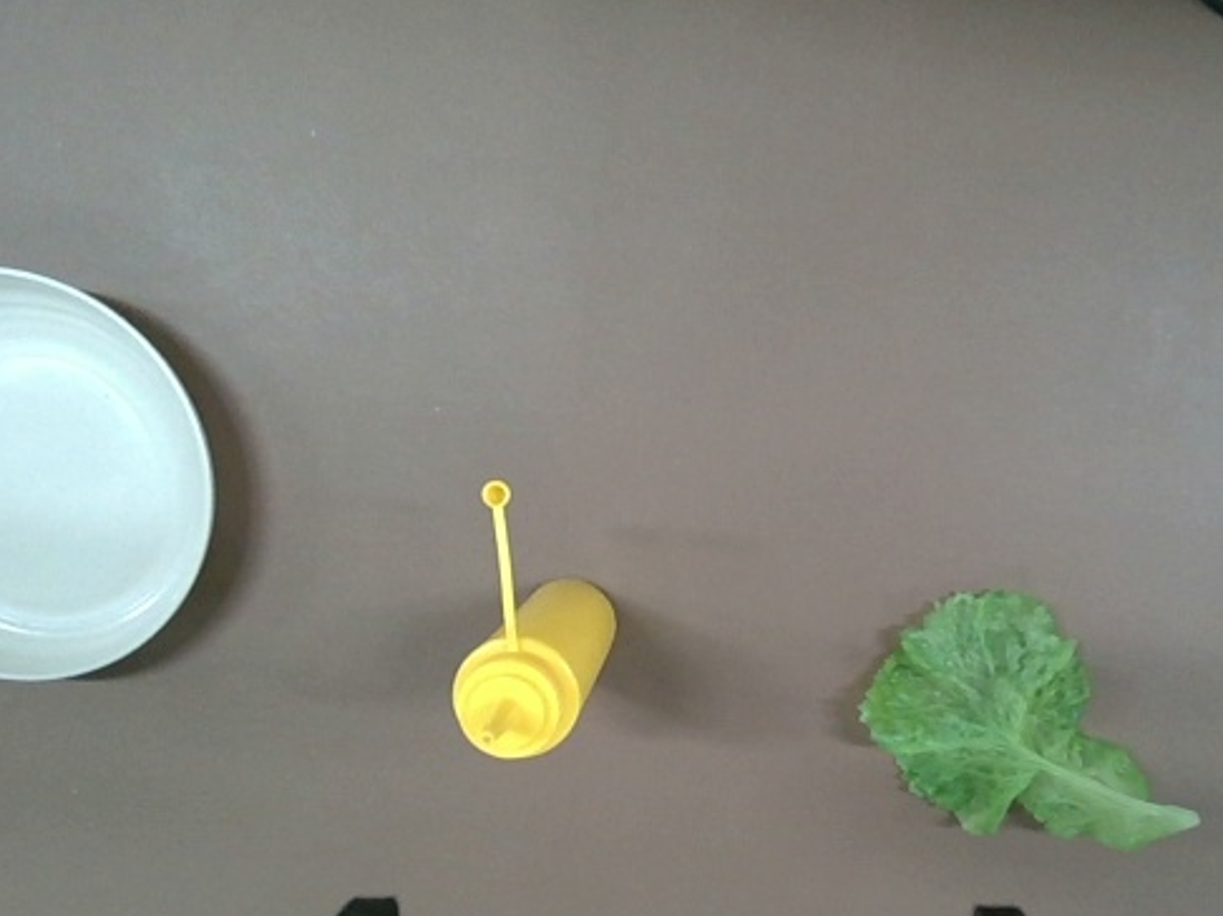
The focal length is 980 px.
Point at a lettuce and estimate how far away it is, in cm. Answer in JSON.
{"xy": [980, 700], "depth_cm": 48.8}
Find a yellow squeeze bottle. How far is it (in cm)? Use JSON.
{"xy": [519, 693], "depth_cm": 35.0}
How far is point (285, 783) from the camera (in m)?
0.517
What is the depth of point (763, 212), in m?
0.468
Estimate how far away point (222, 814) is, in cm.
52.0
